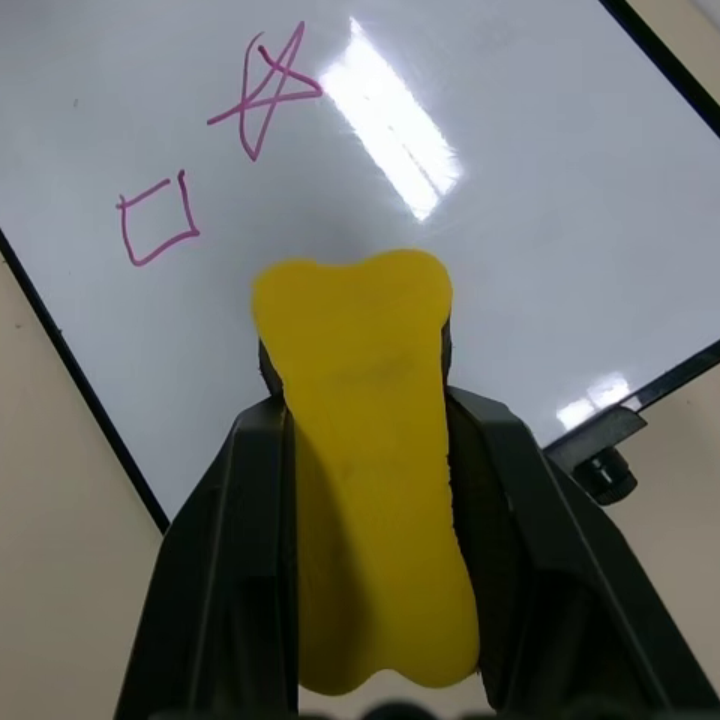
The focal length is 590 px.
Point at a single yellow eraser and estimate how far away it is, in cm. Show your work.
Position in the image: (368, 465)
Edges: (349, 265), (381, 670)
Span in the image = sqrt((381 - 349)^2 + (670 - 265)^2) = 406 px
Real span ≈ 5.7 cm
Distance from the camera = focal length * real span / span in the image = 590 * 5.7 / 406 = 8.3 cm
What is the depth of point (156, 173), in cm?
18.9
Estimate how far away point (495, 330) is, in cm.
16.2
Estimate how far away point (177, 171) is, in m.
0.187
